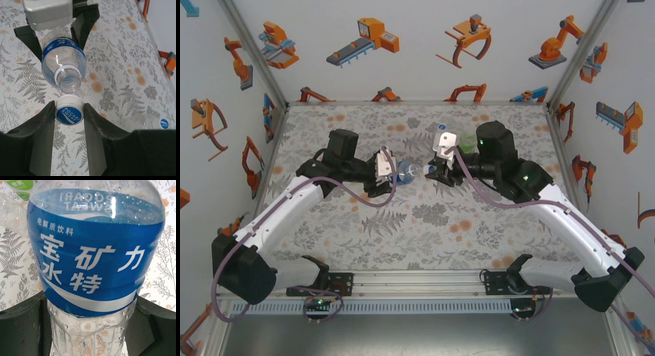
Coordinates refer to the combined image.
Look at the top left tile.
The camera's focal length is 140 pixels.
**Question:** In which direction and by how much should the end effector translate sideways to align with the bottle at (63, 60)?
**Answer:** Left: 0.8 cm.

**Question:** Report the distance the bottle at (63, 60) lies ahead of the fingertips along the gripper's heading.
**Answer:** 5.5 cm.

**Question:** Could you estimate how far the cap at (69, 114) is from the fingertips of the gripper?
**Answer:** 1.3 cm.

